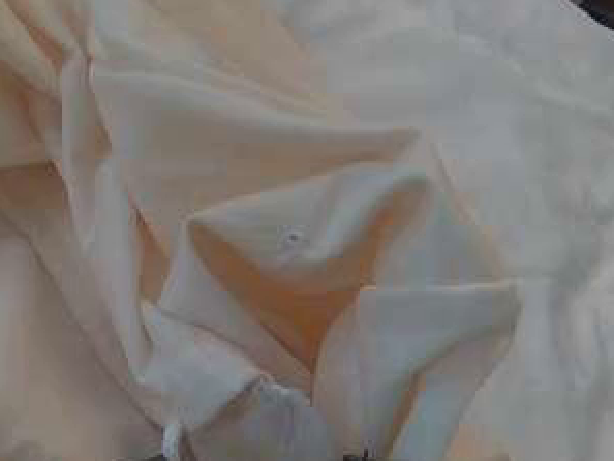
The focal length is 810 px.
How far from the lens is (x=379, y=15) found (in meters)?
0.563

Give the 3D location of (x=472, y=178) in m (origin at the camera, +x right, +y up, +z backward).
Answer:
(0.100, 0.031, -0.517)

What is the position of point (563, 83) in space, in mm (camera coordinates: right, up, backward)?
(231, 132, -778)

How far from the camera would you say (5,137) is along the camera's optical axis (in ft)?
0.791

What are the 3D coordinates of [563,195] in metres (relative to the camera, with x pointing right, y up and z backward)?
(0.184, 0.024, -0.612)

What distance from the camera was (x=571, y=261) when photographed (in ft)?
1.853

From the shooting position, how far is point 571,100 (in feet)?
2.538

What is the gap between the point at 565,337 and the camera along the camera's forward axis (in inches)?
19.97

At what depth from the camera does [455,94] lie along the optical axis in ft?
1.869

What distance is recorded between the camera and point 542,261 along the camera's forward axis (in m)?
0.521

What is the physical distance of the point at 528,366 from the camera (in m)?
0.460

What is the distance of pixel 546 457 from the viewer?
0.440m
